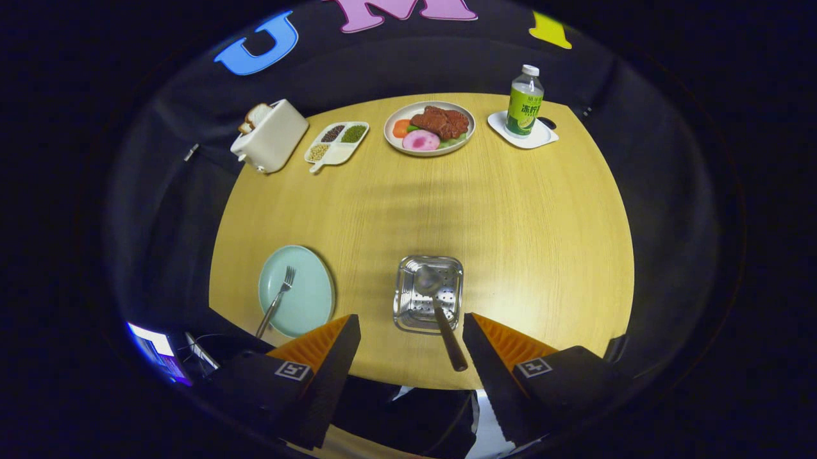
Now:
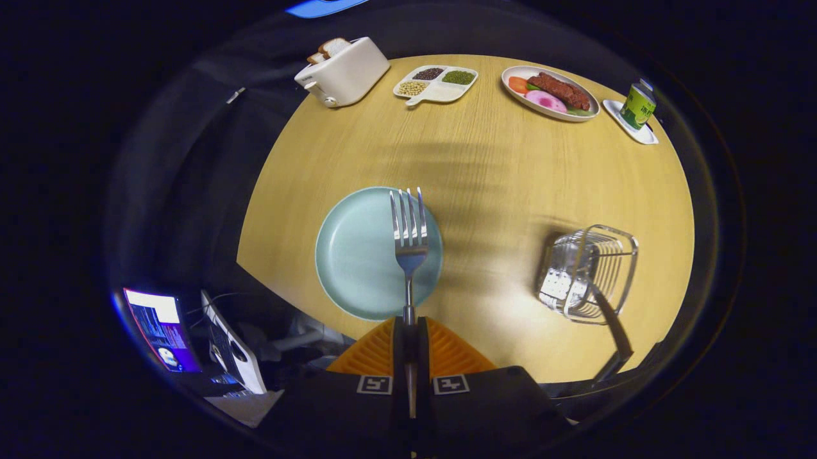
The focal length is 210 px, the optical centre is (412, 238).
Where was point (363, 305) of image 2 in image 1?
[297, 330]
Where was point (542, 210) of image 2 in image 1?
[407, 247]
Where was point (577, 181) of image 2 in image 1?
[442, 215]
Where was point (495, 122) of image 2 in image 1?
[374, 177]
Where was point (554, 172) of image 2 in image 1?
[419, 212]
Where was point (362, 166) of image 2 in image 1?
[283, 228]
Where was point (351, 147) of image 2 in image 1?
[276, 211]
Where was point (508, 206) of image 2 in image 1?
[379, 248]
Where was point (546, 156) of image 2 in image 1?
[413, 198]
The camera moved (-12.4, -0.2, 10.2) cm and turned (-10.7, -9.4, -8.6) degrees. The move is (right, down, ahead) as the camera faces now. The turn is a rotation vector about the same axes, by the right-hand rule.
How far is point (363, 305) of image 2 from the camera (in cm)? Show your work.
Same point in image 1: (297, 330)
Lens distortion: too large to triangulate
Depth ~ 30.1 cm
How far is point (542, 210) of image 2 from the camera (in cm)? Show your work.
Same point in image 1: (407, 247)
Lens distortion: too large to triangulate
Depth ~ 24.4 cm
